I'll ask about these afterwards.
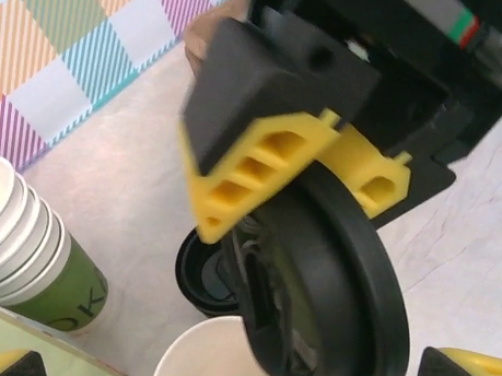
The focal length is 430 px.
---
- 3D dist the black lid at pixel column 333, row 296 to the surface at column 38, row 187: 507mm
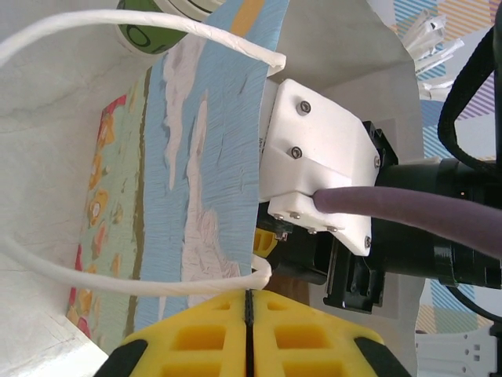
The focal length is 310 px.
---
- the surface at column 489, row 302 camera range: 666mm
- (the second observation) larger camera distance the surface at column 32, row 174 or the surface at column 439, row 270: the surface at column 32, row 174
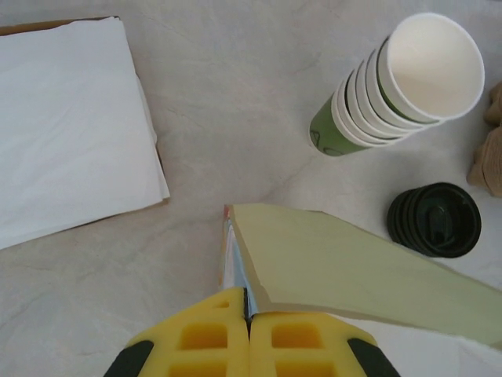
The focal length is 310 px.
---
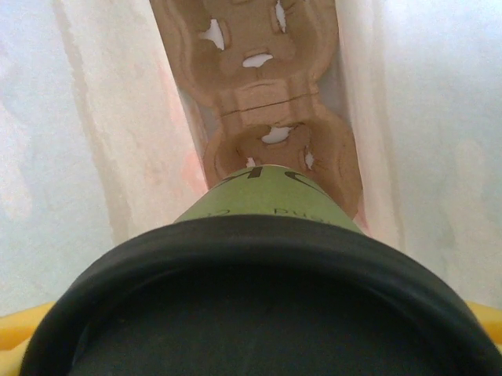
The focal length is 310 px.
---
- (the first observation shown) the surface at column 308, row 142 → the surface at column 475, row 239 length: 316mm
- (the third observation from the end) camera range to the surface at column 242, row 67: 114mm
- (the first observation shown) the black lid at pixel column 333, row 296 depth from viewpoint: 113mm
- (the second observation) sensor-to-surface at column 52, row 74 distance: 292mm
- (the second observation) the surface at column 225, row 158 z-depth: 113mm
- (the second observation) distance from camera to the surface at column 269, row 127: 112mm
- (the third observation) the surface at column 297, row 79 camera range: 424mm
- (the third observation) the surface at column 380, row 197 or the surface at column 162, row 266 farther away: the surface at column 380, row 197
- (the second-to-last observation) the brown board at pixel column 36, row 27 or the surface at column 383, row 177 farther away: the surface at column 383, row 177
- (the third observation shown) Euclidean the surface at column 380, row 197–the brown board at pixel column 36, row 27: 451mm
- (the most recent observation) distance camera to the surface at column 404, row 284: 63mm
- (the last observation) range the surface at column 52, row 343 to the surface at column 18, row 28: 234mm
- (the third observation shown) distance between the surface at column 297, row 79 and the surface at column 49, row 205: 335mm
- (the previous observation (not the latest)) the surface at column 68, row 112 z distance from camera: 302mm
